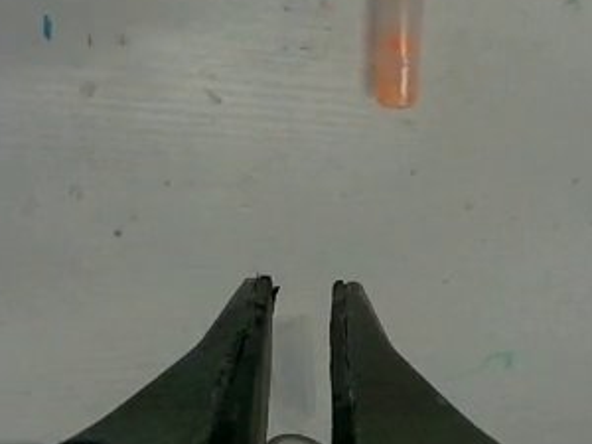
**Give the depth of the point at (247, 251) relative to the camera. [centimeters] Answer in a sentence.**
The estimated depth of the point at (247, 251) from the camera is 24.9cm.

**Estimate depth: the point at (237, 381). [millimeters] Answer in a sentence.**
The point at (237, 381) sits 100mm from the camera.

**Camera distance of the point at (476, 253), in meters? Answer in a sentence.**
The range from the camera to the point at (476, 253) is 0.280m.

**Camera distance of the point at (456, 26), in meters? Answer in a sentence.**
Seen from the camera, the point at (456, 26) lies at a depth of 0.230m.

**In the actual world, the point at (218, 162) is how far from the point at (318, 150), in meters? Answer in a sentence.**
The point at (218, 162) and the point at (318, 150) sit about 0.031m from each other.

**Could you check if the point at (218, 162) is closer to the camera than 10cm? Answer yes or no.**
No

